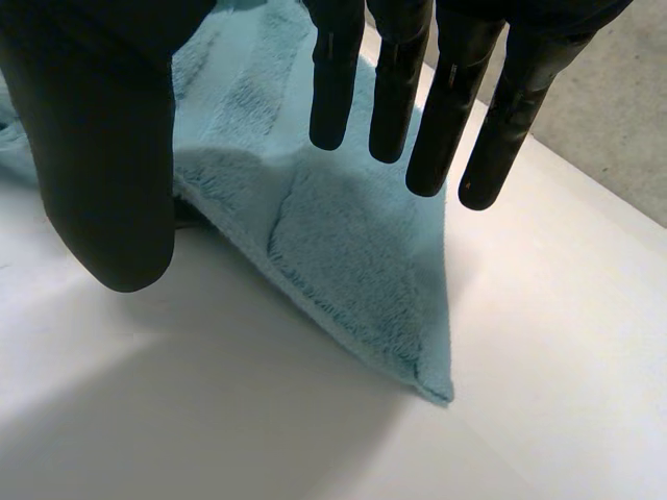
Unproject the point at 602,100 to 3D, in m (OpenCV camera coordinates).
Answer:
(0.352, -0.188, 0.523)

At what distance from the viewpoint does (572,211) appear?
44.8 cm

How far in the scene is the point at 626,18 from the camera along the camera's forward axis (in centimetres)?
48.7

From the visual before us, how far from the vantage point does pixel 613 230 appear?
457 millimetres

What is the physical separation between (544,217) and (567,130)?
0.219 m

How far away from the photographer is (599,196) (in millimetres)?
513

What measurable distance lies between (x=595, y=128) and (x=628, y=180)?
8.1cm

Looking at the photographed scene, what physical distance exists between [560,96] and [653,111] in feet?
0.351

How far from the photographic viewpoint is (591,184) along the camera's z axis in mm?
529

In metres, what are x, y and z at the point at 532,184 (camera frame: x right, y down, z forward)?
(0.225, -0.069, 0.456)

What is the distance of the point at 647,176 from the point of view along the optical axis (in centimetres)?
52.2

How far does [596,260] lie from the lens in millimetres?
391

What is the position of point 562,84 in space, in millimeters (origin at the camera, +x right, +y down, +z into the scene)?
(310, -216, 542)

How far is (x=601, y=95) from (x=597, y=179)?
0.109m

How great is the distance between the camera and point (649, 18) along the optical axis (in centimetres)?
47.6

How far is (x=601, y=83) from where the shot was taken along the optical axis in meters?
0.519
